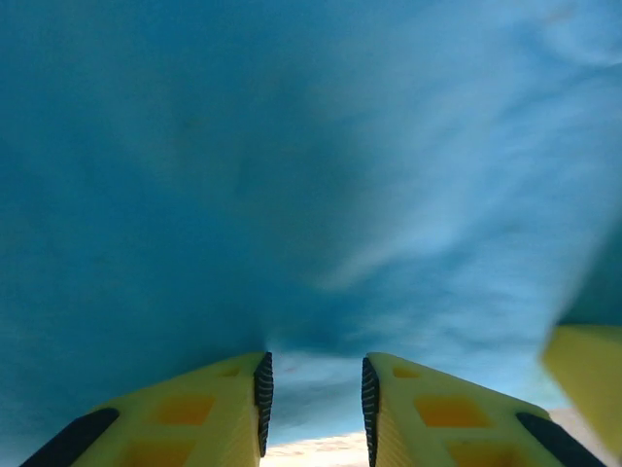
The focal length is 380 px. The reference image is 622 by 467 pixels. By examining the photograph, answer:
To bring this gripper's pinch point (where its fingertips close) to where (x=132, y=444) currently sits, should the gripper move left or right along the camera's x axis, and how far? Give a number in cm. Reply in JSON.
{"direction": "left", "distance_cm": 2.8}

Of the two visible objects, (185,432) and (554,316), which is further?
(554,316)

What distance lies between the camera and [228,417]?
0.061 m

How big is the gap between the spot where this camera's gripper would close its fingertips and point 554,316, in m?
0.088

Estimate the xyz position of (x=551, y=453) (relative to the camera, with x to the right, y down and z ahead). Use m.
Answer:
(0.033, 0.031, 0.052)

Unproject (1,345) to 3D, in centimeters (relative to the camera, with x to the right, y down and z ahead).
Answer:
(-6.4, 2.3, 7.7)

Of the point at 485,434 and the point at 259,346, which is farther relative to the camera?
the point at 259,346

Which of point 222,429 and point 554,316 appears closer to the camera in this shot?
point 222,429

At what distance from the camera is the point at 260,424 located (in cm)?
8.0

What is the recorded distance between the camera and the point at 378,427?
0.076 metres

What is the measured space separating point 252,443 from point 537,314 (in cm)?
10.2

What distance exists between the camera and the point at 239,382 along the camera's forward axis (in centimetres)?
7.3

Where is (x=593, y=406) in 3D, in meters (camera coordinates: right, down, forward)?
(0.085, 0.052, 0.113)

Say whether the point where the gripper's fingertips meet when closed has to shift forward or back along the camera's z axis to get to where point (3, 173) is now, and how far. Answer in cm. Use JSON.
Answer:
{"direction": "back", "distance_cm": 3.0}

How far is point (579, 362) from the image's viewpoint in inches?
4.78

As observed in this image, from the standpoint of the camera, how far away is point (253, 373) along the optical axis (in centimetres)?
7.7

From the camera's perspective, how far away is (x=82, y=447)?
5.4cm

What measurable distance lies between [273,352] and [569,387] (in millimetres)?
102

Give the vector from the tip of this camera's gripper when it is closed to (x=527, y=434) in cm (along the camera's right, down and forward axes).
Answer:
(3.1, -0.4, -3.7)

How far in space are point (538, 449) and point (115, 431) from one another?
0.062 meters

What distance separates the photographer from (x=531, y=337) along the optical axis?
0.420 ft

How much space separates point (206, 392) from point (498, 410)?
0.168 ft

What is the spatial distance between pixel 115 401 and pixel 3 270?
0.109 feet

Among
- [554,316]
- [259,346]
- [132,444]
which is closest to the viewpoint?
[132,444]

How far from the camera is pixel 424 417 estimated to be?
0.063m

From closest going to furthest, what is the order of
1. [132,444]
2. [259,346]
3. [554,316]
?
[132,444], [259,346], [554,316]
